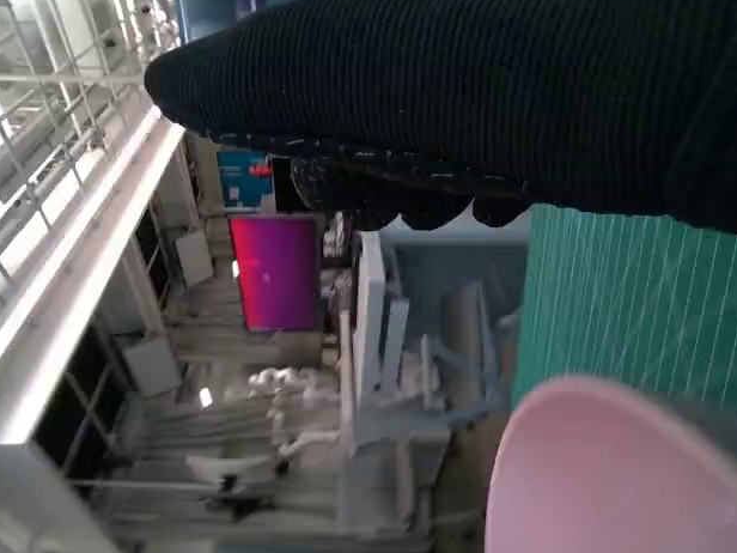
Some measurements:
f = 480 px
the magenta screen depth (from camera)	1.90 m
